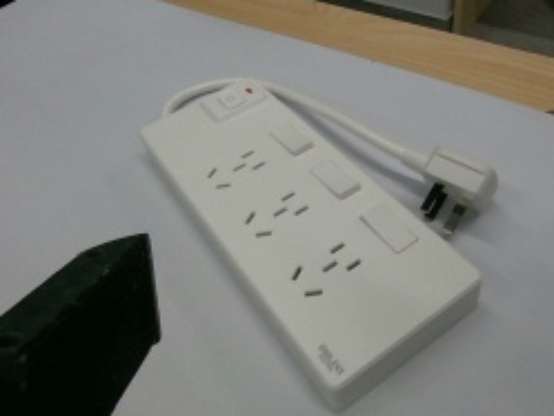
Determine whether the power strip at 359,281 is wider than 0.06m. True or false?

True.

